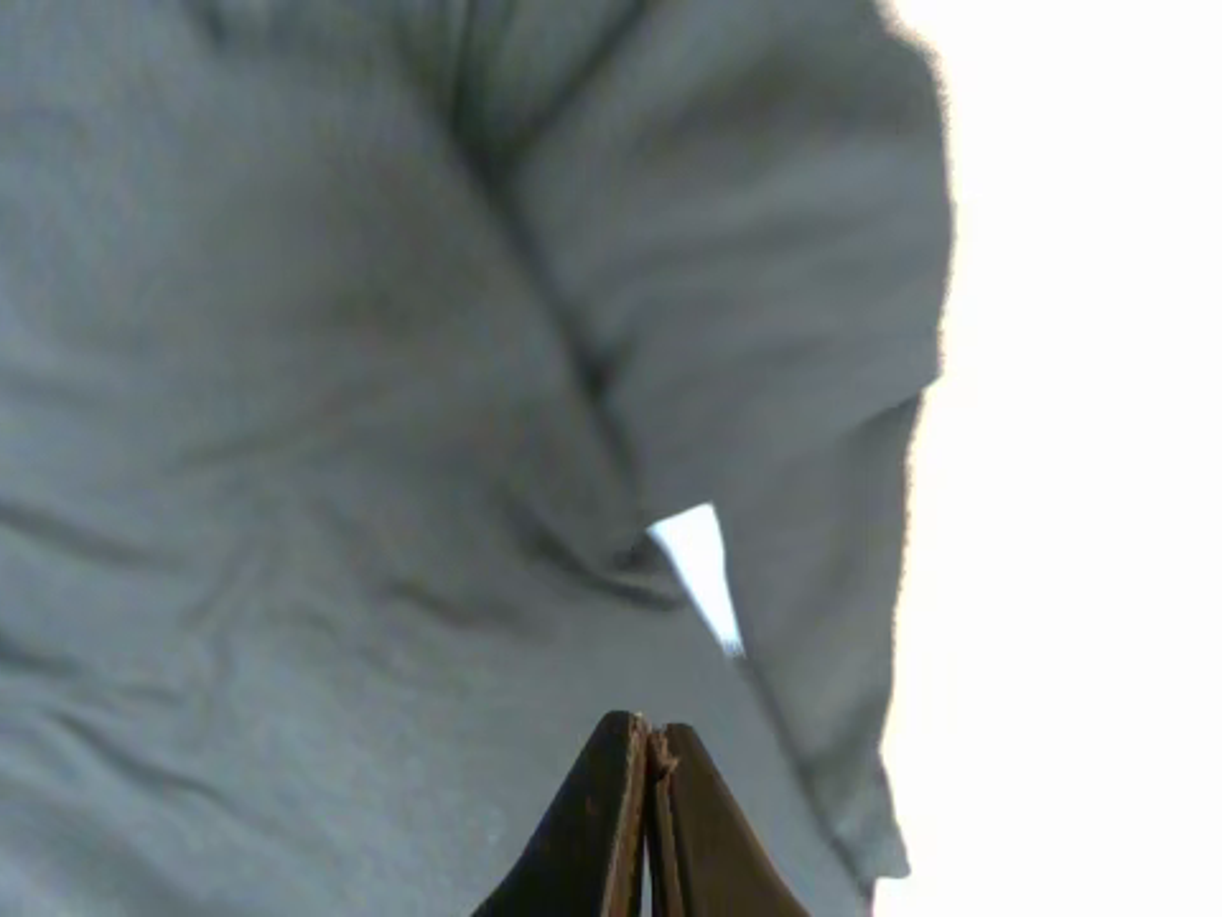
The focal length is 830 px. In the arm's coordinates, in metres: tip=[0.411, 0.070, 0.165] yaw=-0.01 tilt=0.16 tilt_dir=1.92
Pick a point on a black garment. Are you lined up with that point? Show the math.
Black garment: pixel (355, 294)
Where the gripper would land: (684, 398)
Offset right in the image ≈ -0.102 m
Offset up in the image ≈ 0.031 m
Image right, in the arm's axes = (cos(yaw), sin(yaw)) = (cos(-0.01), sin(-0.01)) = (1.000, -0.010)
Image up, in the arm's axes = (-sin(yaw), cos(yaw)) = (0.010, 1.000)
Move = offset right · image right + offset up · image up = -0.102 · (1.000, -0.010) + 0.031 · (0.010, 1.000) = (-0.102, 0.032) m
New position = tip + move = (0.411, 0.070) + (-0.102, 0.032) = (0.309, 0.102) m
Distance to move = √((-0.102)² + 0.032²) = 0.107 m
Lined up (within 0.02 m)? 0.107 ≥ 0.02, so no
